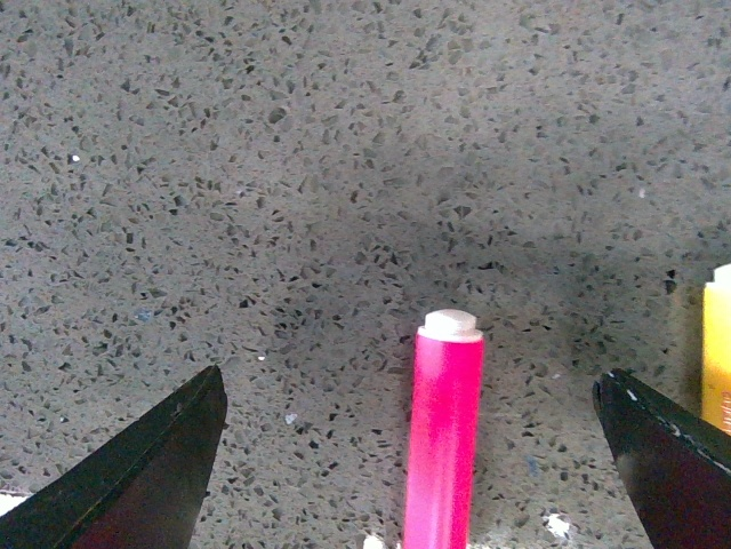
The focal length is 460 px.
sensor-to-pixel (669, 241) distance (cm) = 10.8
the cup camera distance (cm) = Not in view
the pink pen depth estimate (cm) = 10.1
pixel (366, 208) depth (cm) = 11.2
